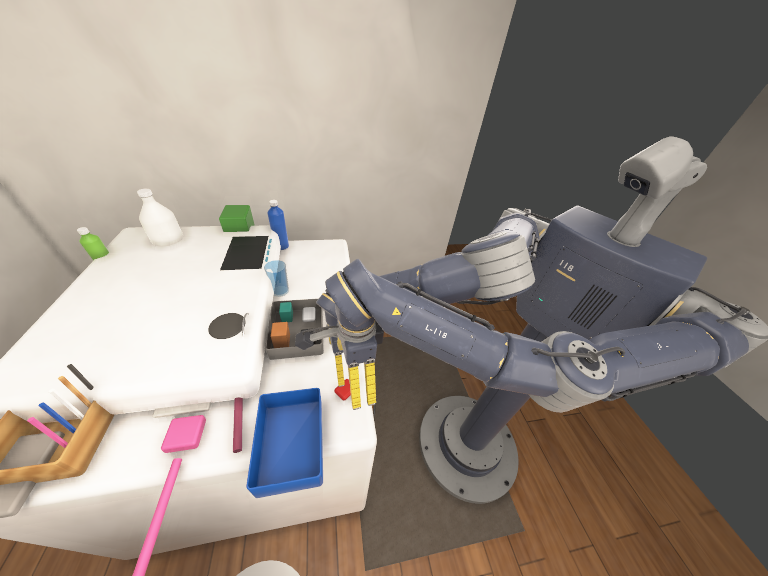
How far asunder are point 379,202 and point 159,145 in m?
1.18

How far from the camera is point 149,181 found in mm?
1500

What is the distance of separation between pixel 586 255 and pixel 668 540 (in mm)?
1710

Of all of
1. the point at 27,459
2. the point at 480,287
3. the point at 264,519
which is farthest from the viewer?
the point at 264,519

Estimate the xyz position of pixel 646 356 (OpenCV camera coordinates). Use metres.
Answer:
(0.410, 0.107, 0.439)

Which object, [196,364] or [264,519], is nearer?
[196,364]

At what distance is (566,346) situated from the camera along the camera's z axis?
16.13 inches

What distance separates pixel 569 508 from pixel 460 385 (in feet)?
2.53

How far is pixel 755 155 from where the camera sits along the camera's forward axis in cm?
184.8

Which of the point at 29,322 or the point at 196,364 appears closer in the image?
the point at 196,364

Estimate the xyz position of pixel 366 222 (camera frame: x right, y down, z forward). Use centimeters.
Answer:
(-11.8, -44.3, 189.9)

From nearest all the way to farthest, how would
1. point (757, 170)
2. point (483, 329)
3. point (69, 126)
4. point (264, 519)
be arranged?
point (483, 329), point (264, 519), point (69, 126), point (757, 170)

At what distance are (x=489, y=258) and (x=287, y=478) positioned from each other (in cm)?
69.8

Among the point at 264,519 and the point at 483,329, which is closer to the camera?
the point at 483,329

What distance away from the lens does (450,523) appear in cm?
132.0

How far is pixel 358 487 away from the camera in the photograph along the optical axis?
1.02 meters

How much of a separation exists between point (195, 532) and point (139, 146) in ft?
5.64

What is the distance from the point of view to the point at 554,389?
39.9 centimetres

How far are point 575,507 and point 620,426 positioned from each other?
656 mm

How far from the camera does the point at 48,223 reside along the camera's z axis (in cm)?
154.9

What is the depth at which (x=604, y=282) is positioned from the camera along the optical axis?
0.65 metres

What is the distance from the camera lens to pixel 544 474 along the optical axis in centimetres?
151.4

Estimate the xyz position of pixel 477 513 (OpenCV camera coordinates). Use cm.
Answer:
(45.2, 109.0, 135.7)
